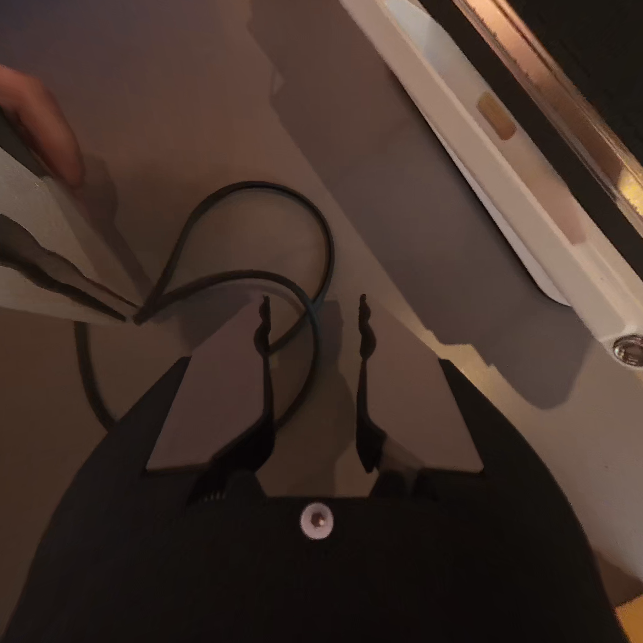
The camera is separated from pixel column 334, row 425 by 18.9cm.
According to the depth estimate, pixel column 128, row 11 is 22.0cm from the camera.
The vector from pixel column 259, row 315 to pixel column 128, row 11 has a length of 28.8cm.
